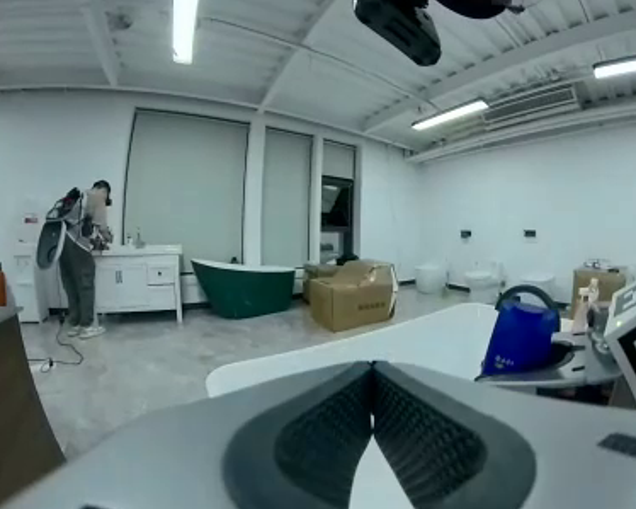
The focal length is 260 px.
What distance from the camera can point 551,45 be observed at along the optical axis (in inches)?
49.46

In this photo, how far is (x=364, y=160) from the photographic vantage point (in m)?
4.14

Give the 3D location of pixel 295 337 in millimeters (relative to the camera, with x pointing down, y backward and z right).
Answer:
(794, -2426, -230)

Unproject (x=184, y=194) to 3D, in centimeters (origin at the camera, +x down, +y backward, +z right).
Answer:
(-74.3, -318.1, -174.3)

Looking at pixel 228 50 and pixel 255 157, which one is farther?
pixel 255 157

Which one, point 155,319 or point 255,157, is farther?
point 255,157

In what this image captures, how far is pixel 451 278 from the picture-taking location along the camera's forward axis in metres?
4.22

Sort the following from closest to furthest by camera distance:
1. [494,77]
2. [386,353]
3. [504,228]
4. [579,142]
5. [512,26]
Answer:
[386,353] < [512,26] < [494,77] < [579,142] < [504,228]

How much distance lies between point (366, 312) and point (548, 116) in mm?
3370

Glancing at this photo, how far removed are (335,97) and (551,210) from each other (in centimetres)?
343.6

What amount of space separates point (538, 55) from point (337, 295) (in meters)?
3.02

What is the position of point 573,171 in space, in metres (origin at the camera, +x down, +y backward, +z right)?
(-1.098, -2.286, 3.368)

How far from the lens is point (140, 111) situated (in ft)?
9.19

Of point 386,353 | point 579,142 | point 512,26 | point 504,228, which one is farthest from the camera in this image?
point 504,228

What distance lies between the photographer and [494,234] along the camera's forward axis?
3.46 m

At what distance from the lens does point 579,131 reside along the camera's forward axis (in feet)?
6.97

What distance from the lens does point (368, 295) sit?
8.630ft

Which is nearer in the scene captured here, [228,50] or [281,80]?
[228,50]

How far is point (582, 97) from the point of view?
1.88m

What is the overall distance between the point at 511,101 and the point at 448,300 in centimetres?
291.5

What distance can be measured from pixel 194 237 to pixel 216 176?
85.8 cm

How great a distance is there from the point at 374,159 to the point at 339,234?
147.3cm

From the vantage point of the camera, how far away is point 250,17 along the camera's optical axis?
1763mm
